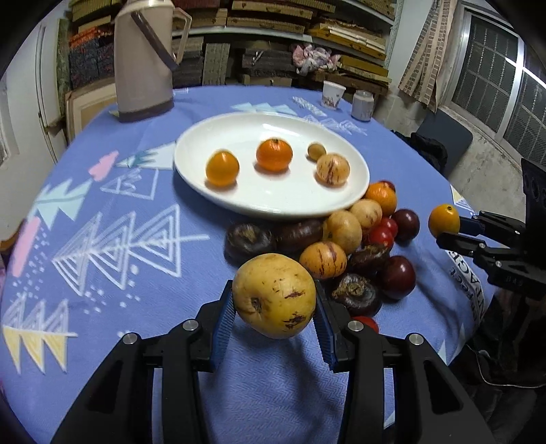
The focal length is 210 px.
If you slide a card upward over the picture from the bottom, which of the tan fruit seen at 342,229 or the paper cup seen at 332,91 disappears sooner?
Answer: The tan fruit
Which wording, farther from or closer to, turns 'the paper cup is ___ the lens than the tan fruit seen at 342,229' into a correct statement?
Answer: Farther from
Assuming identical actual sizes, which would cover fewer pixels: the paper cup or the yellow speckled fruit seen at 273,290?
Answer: The paper cup
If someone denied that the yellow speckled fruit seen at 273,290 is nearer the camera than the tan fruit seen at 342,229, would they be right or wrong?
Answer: Wrong
